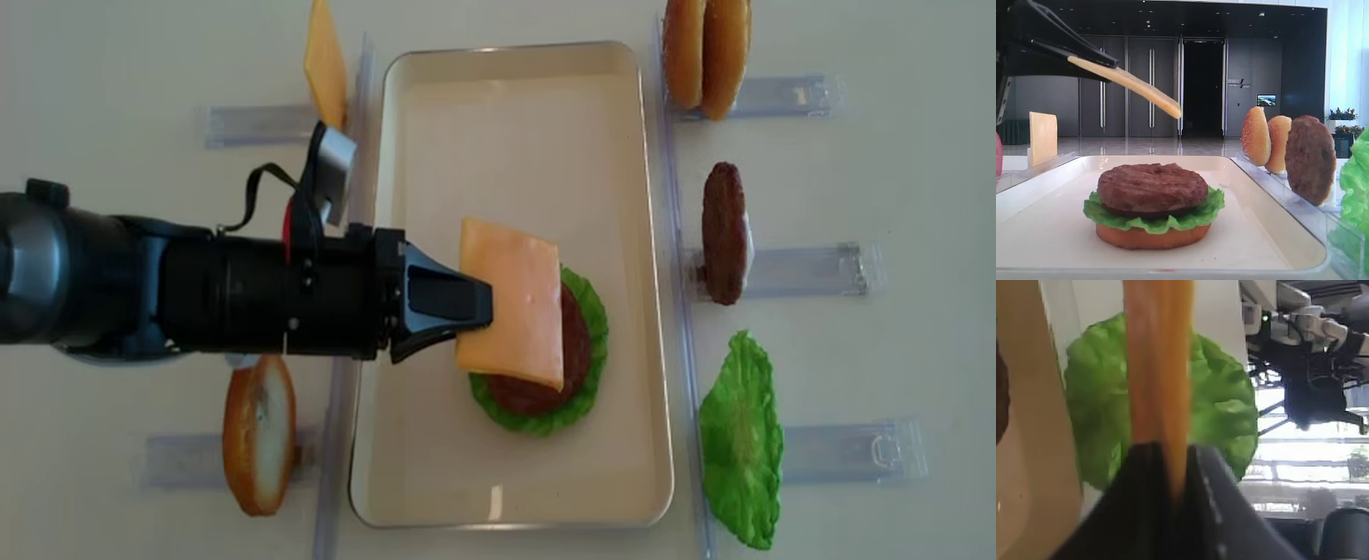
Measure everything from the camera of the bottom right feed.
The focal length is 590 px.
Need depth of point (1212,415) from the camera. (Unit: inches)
12.9 inches
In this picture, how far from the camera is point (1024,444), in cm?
29.2 centimeters
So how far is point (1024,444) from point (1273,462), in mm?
3584 millimeters
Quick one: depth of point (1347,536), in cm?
50.2 centimeters
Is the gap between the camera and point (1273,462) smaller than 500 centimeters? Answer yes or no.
Yes
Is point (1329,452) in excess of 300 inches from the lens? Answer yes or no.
No
